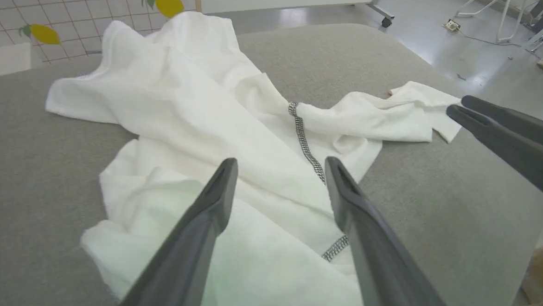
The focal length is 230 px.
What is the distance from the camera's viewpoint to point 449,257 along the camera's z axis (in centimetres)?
19.1

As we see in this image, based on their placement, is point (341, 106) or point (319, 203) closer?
point (319, 203)

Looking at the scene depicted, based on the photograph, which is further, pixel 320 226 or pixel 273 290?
pixel 320 226

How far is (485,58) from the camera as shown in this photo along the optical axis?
4.556 feet

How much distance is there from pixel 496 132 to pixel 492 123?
0.013 metres

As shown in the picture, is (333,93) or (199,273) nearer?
(199,273)

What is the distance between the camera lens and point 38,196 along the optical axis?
0.509 ft

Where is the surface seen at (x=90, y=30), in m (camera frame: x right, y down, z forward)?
(-0.513, -0.347, 0.615)

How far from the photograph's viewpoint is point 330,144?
23.0 centimetres

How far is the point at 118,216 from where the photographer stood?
0.149m

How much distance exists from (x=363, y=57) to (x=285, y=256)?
35.4cm

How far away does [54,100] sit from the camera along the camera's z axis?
7.59 inches

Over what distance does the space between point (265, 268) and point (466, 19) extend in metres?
2.604

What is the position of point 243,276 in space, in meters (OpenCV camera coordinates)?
(-0.016, 0.073, 0.134)

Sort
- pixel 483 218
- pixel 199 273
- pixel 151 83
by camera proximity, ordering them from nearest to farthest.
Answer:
pixel 199 273 → pixel 151 83 → pixel 483 218

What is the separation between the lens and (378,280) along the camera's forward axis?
0.193 ft

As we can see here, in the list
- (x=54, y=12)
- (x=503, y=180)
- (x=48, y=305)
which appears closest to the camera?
(x=48, y=305)

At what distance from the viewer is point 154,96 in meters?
0.185

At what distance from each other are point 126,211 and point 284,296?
11.2 centimetres

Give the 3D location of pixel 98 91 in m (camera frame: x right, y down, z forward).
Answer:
(-0.148, -0.053, 0.189)

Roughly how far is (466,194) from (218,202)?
0.275 m

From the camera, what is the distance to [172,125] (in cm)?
18.3

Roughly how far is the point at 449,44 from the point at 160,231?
6.255 ft
